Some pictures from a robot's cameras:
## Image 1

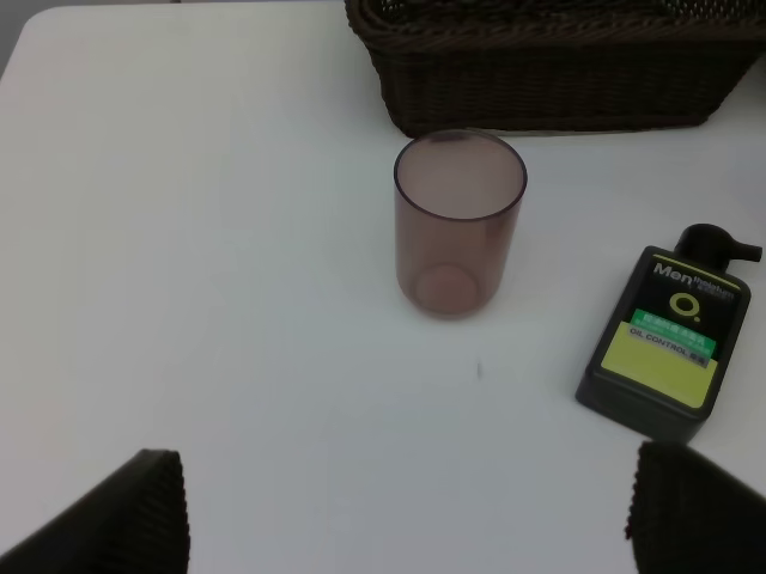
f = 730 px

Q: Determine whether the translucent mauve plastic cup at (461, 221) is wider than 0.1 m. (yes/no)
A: no
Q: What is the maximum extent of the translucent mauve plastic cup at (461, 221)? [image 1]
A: 0.113 m
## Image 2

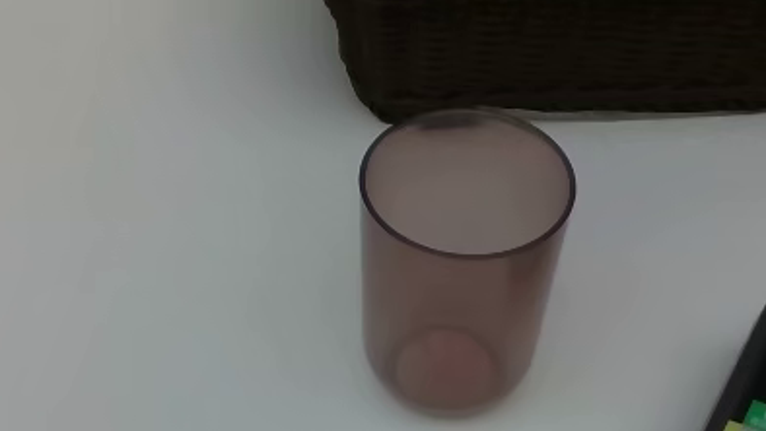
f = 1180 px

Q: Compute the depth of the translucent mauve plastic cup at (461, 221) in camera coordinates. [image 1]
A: 0.365 m
